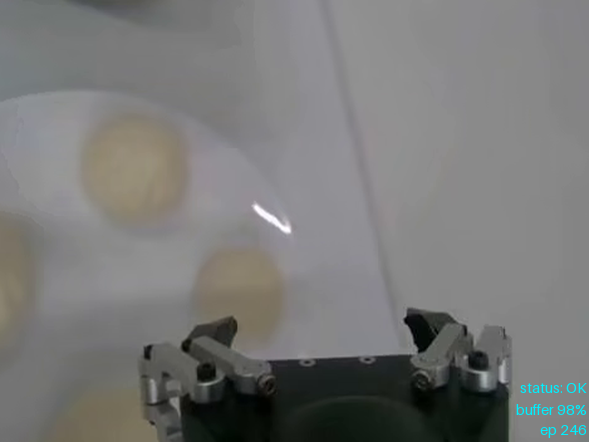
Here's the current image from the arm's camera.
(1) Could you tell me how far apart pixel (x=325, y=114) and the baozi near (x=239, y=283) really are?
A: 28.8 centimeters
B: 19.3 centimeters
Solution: A
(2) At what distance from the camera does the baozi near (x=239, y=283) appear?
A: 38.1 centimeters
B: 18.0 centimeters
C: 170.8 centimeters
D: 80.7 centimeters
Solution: A
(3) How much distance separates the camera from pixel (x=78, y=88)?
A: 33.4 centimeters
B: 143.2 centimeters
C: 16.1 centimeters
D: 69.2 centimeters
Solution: A
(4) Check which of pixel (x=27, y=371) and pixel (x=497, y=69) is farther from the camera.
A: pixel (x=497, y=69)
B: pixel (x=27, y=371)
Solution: A
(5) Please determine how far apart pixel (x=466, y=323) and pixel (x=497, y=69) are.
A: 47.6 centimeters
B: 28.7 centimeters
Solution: B
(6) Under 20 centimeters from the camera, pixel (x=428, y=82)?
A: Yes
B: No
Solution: B
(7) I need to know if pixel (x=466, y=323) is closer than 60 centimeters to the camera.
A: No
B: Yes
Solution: B
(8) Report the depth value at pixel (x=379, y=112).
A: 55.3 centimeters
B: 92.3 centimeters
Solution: A
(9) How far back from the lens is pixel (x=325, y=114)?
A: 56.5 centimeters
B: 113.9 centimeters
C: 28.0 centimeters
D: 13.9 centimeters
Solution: A
